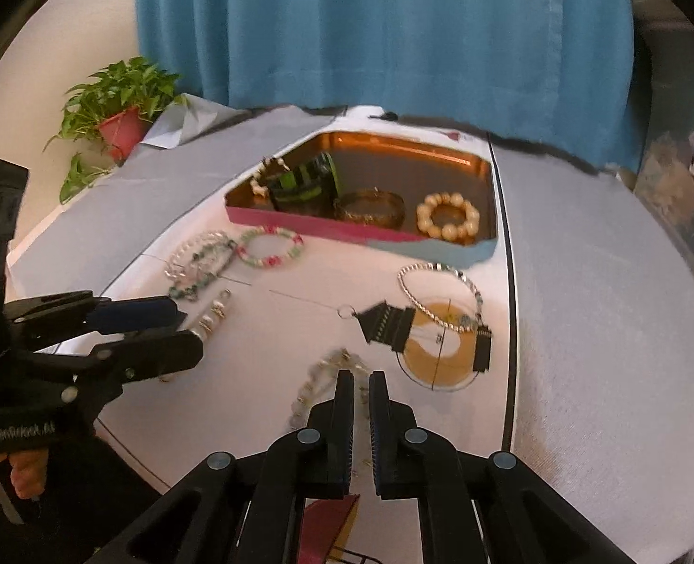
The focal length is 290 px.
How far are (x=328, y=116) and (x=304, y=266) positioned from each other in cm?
52.2

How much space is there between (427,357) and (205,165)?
441 millimetres

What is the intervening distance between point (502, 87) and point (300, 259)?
47.1 centimetres

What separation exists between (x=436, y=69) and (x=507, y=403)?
0.551 metres

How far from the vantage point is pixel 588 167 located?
1.362 feet

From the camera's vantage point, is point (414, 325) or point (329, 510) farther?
point (414, 325)

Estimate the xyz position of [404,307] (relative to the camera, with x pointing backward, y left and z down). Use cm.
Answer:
(-17.4, -3.5, 1.6)

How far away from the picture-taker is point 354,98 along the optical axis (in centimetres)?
56.7

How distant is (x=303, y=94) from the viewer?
0.570m

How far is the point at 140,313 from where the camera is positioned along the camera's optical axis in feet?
0.467

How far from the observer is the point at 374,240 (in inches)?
8.25

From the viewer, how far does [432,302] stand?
0.176m

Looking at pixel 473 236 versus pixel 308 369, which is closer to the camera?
pixel 308 369

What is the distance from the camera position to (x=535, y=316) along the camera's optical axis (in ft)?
0.534

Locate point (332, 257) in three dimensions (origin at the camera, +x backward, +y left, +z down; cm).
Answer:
(-21.1, 1.0, -1.8)

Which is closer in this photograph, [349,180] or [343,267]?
[343,267]

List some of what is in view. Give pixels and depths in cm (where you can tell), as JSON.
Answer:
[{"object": "potted plant", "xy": [117, 107]}, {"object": "white mat", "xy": [272, 361], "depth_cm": 14.9}, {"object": "blue curtain", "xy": [381, 46]}, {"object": "pale bead strand", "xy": [319, 385]}]

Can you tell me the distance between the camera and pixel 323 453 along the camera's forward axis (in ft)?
0.238
